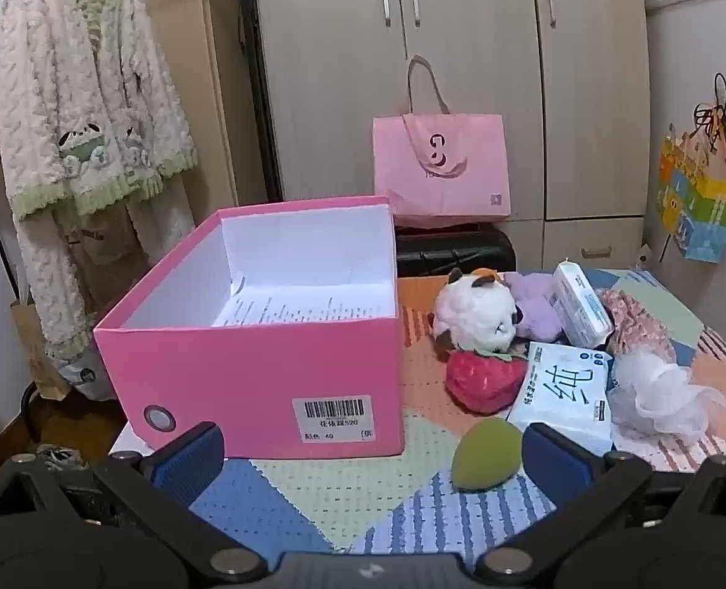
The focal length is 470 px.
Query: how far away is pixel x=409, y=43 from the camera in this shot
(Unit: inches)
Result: 41
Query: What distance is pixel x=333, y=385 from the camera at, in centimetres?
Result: 28
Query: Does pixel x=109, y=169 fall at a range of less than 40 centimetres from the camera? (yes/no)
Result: no
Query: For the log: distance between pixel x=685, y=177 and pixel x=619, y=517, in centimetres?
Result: 105
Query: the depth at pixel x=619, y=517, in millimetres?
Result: 72
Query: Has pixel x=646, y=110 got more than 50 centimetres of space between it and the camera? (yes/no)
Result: yes
